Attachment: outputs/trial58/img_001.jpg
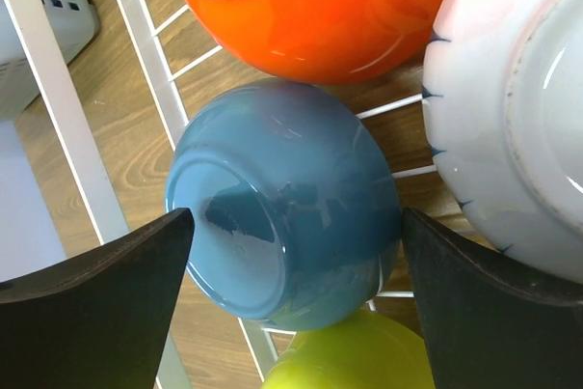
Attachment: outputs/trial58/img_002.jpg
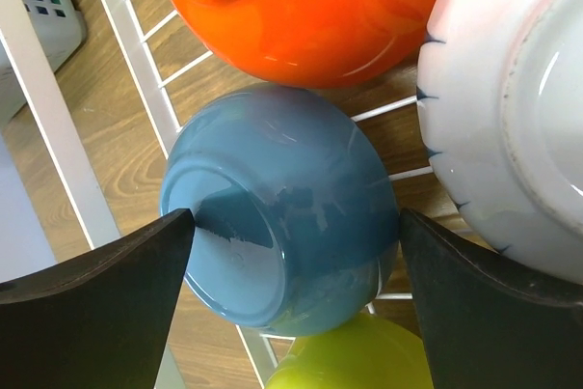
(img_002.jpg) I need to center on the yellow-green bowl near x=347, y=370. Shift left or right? right
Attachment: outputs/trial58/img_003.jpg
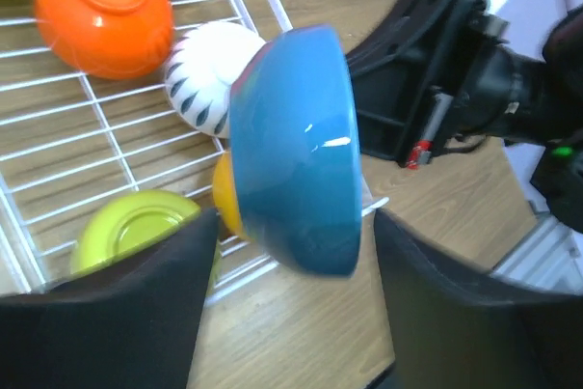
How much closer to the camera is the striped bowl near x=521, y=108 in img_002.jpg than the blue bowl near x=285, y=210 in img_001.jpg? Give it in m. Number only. 0.056
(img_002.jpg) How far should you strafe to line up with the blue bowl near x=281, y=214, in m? left by 0.004
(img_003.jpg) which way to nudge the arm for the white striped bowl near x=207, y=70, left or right left
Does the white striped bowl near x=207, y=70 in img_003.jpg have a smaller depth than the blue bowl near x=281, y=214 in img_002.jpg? no
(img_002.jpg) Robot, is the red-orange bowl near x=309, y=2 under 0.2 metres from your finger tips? yes
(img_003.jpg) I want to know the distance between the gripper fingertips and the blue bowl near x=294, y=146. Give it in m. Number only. 0.034
